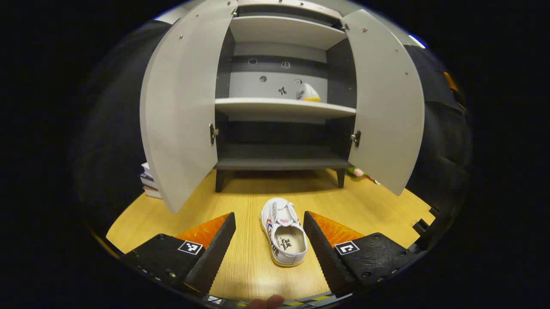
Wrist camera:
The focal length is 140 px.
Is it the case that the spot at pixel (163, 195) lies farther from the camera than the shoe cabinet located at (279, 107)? no
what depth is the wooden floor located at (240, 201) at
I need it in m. 0.426 metres
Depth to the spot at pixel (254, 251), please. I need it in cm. 23.9 centimetres
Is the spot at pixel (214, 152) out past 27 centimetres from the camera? yes
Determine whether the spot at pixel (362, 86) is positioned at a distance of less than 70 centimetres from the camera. yes
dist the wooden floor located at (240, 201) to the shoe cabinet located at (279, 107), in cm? 38.3 centimetres
